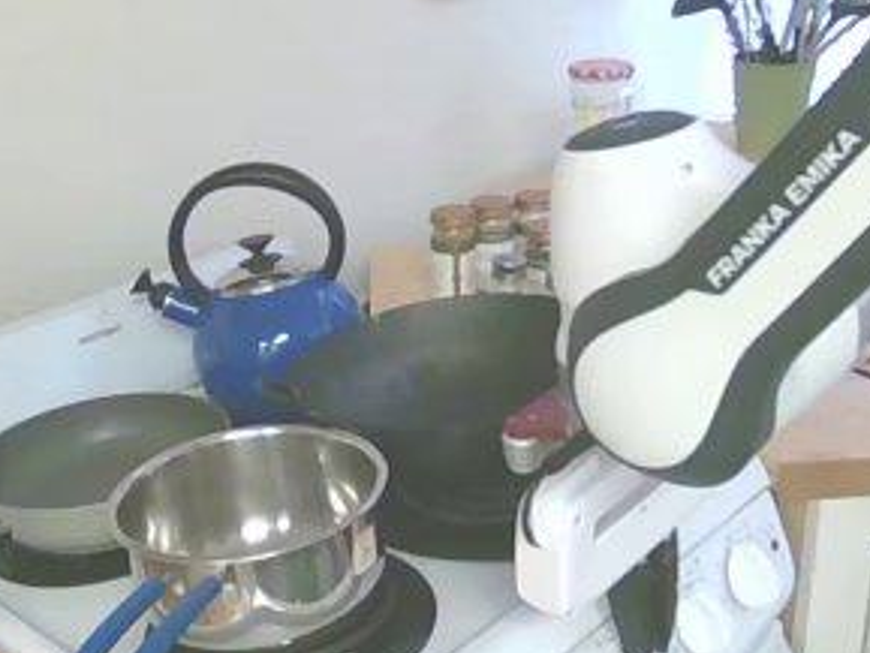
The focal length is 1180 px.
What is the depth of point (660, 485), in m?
0.685
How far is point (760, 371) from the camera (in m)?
0.470
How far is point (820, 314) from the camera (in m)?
0.447
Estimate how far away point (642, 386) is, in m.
0.497
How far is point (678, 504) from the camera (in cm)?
70.4
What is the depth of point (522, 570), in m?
0.654
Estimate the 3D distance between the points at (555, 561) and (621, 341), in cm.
17.6
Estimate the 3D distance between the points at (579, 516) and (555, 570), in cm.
3.3
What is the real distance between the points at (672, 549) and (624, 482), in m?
0.099
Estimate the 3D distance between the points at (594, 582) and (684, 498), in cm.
9.1
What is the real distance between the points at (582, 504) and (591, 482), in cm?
1.3
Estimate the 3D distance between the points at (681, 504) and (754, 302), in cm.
27.5
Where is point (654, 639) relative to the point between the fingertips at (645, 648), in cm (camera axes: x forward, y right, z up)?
-1.8, 0.1, 1.0
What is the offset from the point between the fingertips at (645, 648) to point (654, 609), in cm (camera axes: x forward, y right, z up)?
-2.7, -0.1, 3.1
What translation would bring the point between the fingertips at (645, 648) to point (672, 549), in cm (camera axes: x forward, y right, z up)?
-2.9, 1.0, 6.9
